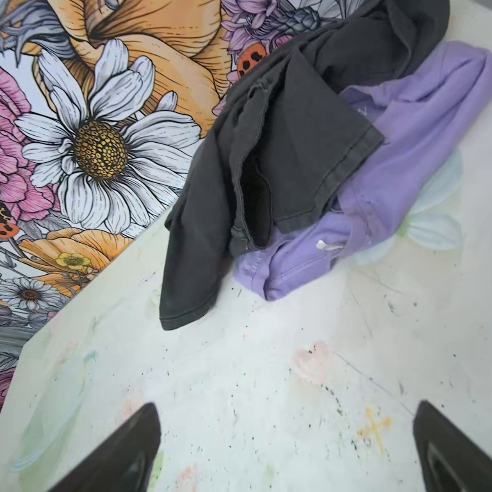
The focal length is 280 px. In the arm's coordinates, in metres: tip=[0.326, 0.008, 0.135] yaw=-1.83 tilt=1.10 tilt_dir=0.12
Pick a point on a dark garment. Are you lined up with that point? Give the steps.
Dark garment: pixel (286, 142)
Spot straight below the gripper: (394, 420)
Error right in the image ≈ -0.041 m
Error up in the image ≈ 0.220 m
Image right, in the arm's axes = (cos(yaw), sin(yaw)) = (cos(-1.83), sin(-1.83)) = (-0.256, -0.967)
Image up, in the arm's axes = (-sin(yaw), cos(yaw)) = (0.967, -0.256)
Move = error right × image right + error up × image up = -0.041 × (-0.256, -0.967) + 0.220 × (0.967, -0.256) = (0.223, -0.017) m
New position = tip + move = (0.326, 0.008) + (0.223, -0.017) = (0.549, -0.009) m
Length of the move = √(0.223² + (-0.017)²) = 0.224 m
Lined up (within 0.02 m)? 0.224 ≥ 0.02, so no
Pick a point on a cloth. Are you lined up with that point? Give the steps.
Cloth: pixel (423, 110)
Spot straight below the gripper: (394, 420)
Error right in the image ≈ 0.072 m
Error up in the image ≈ 0.206 m
Image right, in the arm's axes = (cos(yaw), sin(yaw)) = (cos(-1.83), sin(-1.83)) = (-0.256, -0.967)
Image up, in the arm's axes = (-sin(yaw), cos(yaw)) = (0.967, -0.256)
Move = error right × image right + error up × image up = 0.072 × (-0.256, -0.967) + 0.206 × (0.967, -0.256) = (0.181, -0.122) m
New position = tip + move = (0.326, 0.008) + (0.181, -0.122) = (0.507, -0.114) m
Length of the move = √(0.181² + (-0.122)²) = 0.218 m
Lined up (within 0.02 m)? 0.218 ≥ 0.02, so no
